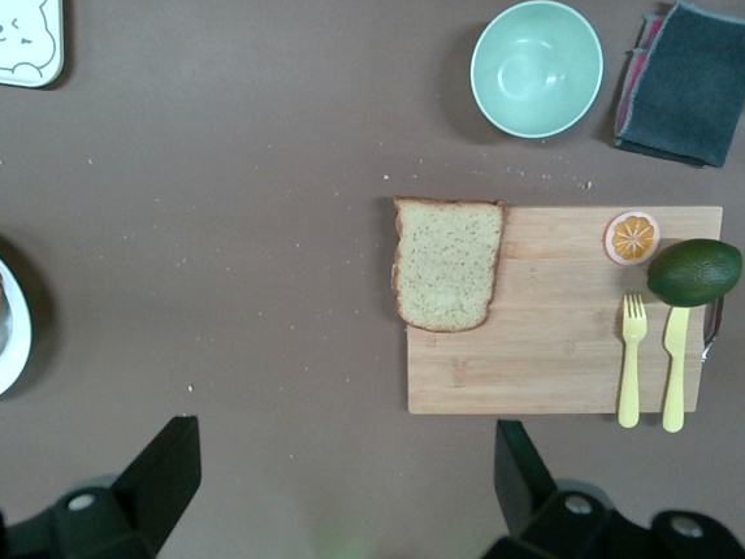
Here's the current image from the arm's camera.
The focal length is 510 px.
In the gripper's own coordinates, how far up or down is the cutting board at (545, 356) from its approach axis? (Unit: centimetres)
down 10.6 centimetres
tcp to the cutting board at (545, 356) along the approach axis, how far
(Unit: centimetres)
about 38.5 centimetres
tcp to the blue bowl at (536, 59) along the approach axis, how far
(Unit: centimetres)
about 35.1 centimetres
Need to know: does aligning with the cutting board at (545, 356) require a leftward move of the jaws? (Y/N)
N
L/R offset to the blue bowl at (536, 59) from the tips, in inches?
right 6.4 inches
